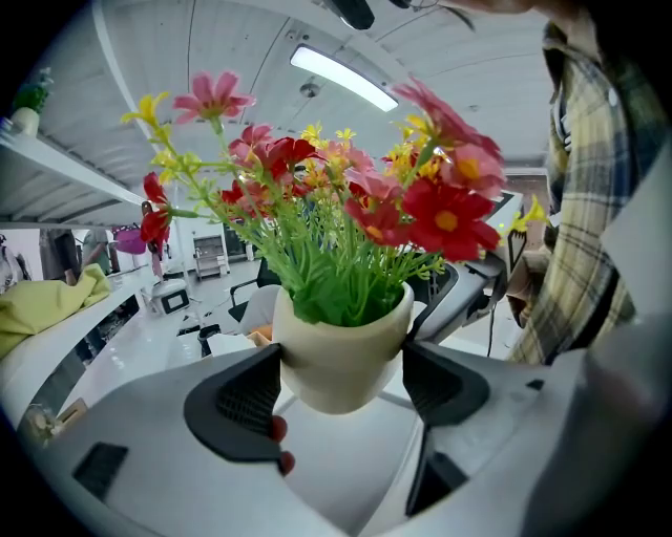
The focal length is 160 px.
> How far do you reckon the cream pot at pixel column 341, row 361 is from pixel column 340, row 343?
0.4 in.
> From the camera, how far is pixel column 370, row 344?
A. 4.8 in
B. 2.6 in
B.
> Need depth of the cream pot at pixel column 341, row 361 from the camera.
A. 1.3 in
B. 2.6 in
B.
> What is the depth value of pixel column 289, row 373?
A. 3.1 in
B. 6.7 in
A.
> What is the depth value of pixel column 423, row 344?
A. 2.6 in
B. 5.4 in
A.
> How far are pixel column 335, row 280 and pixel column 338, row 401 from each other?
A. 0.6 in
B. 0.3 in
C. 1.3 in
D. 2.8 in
D.
